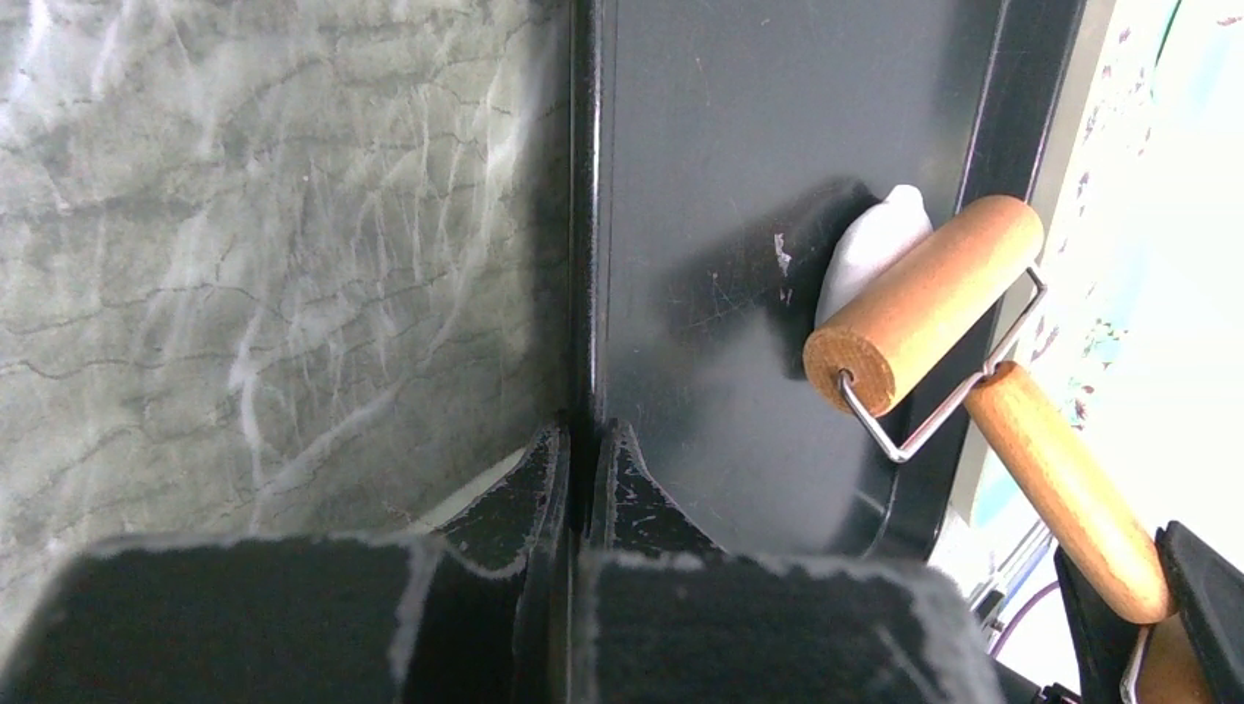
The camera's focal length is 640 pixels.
Tip to tip, the brown wooden roller at 883,341 measures about 9.2 cm.
The span of the handle at 1073,495 along its longest direction is 8.9 cm.
The physical width of the brown wooden roller at 883,341 comes out to 3.0 cm.
The span of the handle at 1073,495 from edge to edge is 2.3 cm.
Looking at the black tray and the handle at 1073,495, the camera sits closer to the black tray.
